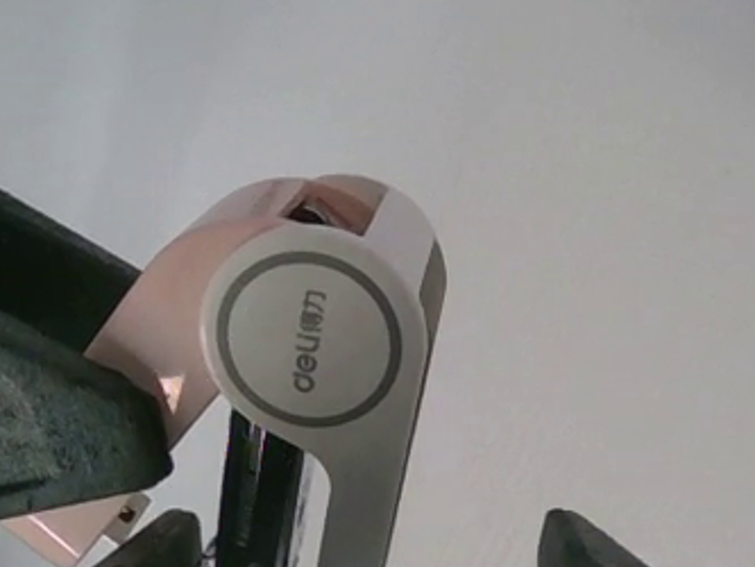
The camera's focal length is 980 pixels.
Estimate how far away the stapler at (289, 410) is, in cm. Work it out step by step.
Real size ≈ 3.6 cm
Edge pixels: (125, 375), (411, 437)
Size in the image = √((411 - 125)² + (437 - 375)²) = 293 px
Depth = focal length · real size / size in the image = 980 · 3.6 / 293 = 12.0 cm
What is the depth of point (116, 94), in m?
0.440
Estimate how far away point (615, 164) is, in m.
0.247
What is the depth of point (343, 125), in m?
0.325
